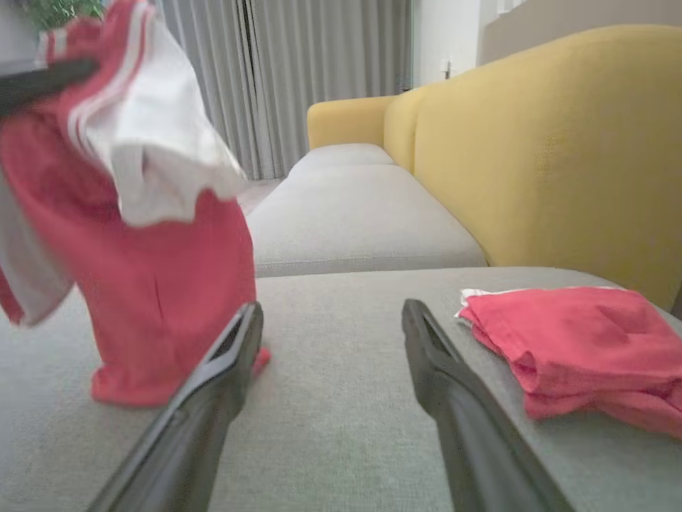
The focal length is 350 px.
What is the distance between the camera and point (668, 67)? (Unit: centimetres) 49.4 cm
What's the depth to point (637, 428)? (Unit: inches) 8.9 in
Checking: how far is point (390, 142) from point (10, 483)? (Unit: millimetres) 2305 mm
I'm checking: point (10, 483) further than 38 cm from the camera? nope
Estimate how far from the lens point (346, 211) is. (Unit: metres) 0.817 m
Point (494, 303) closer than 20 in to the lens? yep
